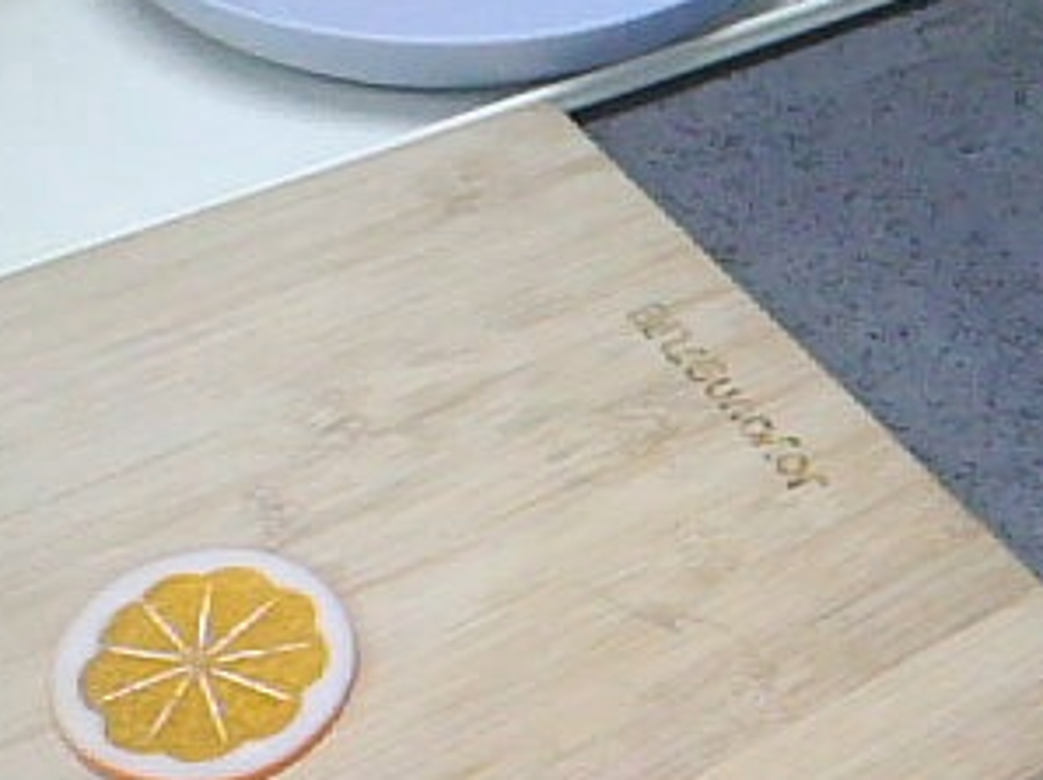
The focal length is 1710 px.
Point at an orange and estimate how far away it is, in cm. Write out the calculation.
Pixel: (201, 673)
Edge pixels: (54, 671), (351, 671)
Apparent size = 351 - 54 = 297 px
Physical size ≈ 5.6 cm
Depth = focal length · physical size / apparent size = 1710 · 5.6 / 297 = 32.2 cm
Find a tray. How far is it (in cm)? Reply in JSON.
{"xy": [29, 113], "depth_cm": 46.9}
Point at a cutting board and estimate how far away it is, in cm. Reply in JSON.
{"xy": [708, 673], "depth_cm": 34.5}
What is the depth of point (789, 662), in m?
0.348
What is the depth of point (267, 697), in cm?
33.2
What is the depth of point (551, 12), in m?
0.509
